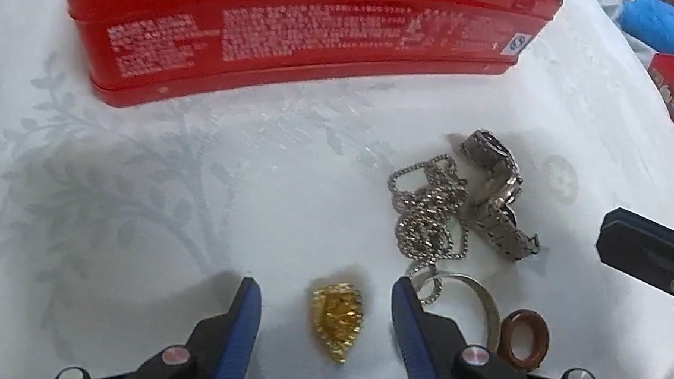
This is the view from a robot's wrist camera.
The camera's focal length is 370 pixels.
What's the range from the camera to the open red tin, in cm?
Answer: 15 cm
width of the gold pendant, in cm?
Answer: 2 cm
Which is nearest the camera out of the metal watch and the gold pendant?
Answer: the gold pendant
